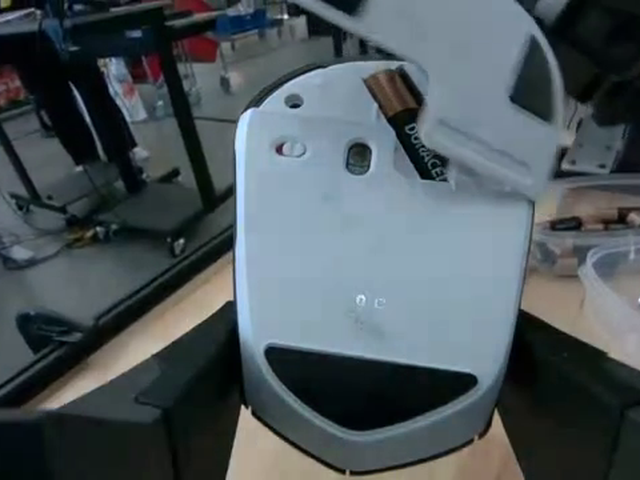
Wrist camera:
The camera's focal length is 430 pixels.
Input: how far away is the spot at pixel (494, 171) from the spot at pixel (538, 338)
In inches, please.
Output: 1.3in
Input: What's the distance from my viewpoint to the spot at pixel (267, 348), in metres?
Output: 0.082m
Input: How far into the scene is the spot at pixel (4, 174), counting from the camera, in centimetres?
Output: 334.0cm
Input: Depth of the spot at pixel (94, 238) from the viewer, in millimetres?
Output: 2593mm
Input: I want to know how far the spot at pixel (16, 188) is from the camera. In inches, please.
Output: 124.1in
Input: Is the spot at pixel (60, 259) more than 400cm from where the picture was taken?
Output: nope
